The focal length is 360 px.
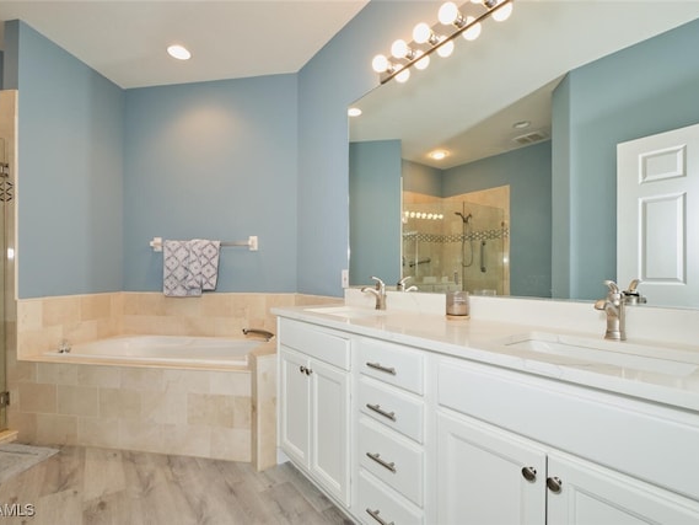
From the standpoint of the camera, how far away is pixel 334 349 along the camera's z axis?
4.60ft

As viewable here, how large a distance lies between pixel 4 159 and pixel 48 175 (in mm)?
222

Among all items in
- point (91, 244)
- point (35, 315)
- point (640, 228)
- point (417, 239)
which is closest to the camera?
point (640, 228)

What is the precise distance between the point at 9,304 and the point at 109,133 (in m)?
1.43

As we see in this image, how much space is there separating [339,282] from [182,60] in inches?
76.5

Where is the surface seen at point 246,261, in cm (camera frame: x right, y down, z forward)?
(-80, -1, 275)

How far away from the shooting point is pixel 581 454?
73 cm

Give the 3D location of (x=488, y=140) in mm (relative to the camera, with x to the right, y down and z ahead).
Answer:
(576, -505, 1496)

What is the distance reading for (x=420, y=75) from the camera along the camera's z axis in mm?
1765

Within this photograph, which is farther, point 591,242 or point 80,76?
point 80,76

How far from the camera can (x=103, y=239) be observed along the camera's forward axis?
8.84 ft

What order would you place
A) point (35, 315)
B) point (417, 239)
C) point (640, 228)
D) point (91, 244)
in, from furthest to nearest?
point (91, 244) → point (35, 315) → point (417, 239) → point (640, 228)

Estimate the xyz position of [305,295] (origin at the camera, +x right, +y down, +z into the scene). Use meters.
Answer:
(-0.32, 0.24, 2.55)

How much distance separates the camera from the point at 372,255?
6.74ft

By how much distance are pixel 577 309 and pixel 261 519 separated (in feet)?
4.84

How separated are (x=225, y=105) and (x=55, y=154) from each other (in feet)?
3.91

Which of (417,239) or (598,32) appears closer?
(598,32)

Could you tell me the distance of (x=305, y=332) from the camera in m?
1.61

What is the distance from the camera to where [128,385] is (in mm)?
1986

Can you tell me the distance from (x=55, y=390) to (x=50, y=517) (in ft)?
2.71

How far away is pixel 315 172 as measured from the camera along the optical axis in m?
2.47

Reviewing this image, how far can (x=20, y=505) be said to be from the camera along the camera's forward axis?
4.97ft

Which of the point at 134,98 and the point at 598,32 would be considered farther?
the point at 134,98
